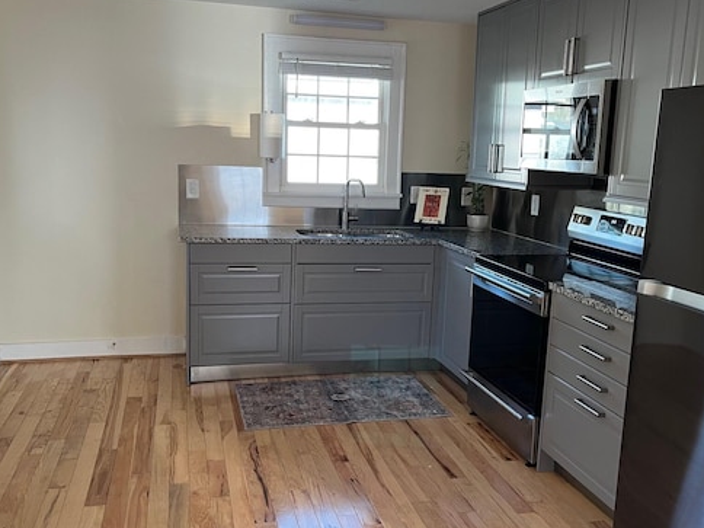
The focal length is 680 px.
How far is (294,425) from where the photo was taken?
356 centimetres

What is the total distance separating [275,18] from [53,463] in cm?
296

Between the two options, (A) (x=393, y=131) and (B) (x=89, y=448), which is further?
(A) (x=393, y=131)

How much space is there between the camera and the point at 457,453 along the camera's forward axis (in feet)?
10.8

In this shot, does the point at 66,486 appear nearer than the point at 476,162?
Yes

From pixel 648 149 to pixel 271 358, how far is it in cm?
243

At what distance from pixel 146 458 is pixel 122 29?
2.64 meters

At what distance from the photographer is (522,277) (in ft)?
10.5

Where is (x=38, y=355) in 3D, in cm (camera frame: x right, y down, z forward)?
(-202, 59, 443)

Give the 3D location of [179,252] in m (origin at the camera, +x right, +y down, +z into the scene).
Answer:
(-1.14, -0.08, 4.52)

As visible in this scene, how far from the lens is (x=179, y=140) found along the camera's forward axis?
4.43 m

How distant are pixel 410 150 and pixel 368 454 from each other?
91.8 inches

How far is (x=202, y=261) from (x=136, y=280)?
793 millimetres

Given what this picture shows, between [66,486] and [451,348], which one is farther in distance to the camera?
[451,348]

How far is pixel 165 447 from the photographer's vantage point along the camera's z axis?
3.26 m

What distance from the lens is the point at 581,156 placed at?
315 centimetres

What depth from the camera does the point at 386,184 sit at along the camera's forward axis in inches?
188

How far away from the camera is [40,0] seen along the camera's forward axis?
4.11 meters

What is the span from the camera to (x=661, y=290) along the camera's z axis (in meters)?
2.00

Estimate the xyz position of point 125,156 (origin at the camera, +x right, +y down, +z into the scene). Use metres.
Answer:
(-1.44, -0.69, 4.36)

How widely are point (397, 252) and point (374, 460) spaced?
1450 mm
